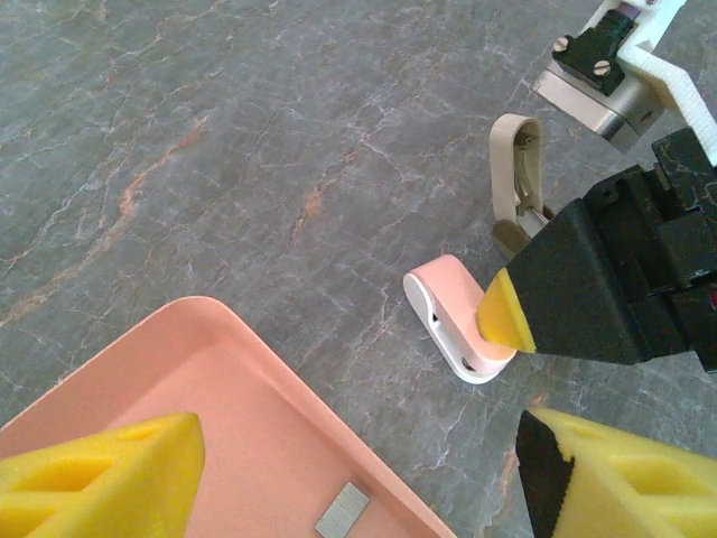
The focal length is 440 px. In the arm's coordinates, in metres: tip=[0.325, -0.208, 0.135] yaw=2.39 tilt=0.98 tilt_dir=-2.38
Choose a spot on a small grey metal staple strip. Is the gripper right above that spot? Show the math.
Small grey metal staple strip: pixel (342, 510)
Going straight down, the gripper lands at: (342, 481)
Offset right in the image ≈ 0.000 m
Offset up in the image ≈ -0.011 m
Image right, in the arm's axes = (cos(yaw), sin(yaw)) = (cos(2.39), sin(2.39)) = (-0.731, 0.683)
Image up, in the arm's axes = (-sin(yaw), cos(yaw)) = (-0.683, -0.731)
Move = offset right × image right + offset up × image up = 0.000 × (-0.731, 0.683) + (-0.011) × (-0.683, -0.731) = (0.008, 0.008) m
Target = tip + move = (0.325, -0.208) + (0.008, 0.008) = (0.333, -0.200) m
Distance to move = √(0.008² + 0.008²) = 0.011 m
Lined up (within 0.02 m)? 0.011 < 0.02, so yes
